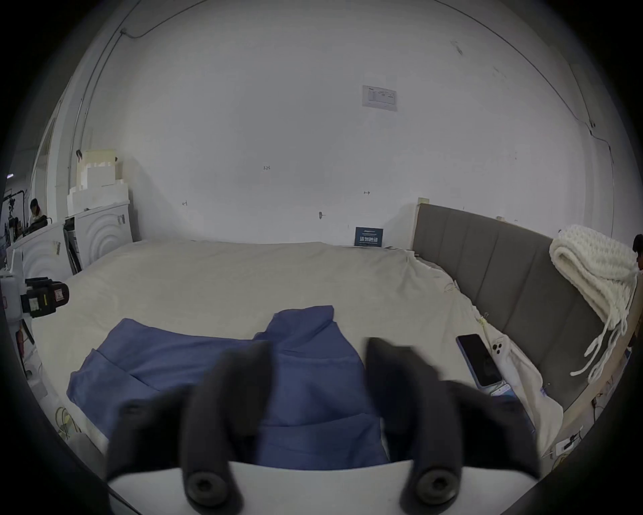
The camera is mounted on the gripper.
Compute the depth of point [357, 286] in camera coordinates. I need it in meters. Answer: I'd estimate 0.646 meters.
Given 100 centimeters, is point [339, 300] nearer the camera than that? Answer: yes
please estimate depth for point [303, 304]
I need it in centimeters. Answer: 53.8 centimeters or so.
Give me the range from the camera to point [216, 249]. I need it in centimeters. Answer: It's about 95.3 centimeters away.
